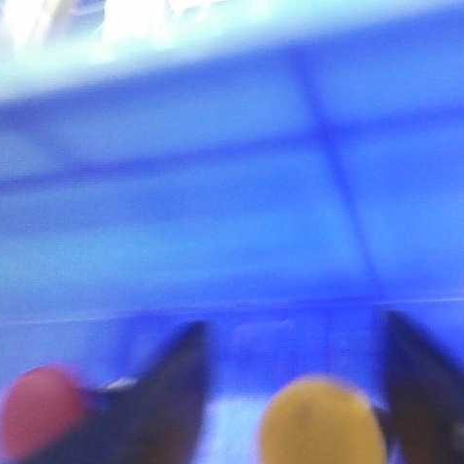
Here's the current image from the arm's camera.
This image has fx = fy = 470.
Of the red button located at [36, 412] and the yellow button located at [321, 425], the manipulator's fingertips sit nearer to the yellow button.
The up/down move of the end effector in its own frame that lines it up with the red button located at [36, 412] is 4.1 cm down.
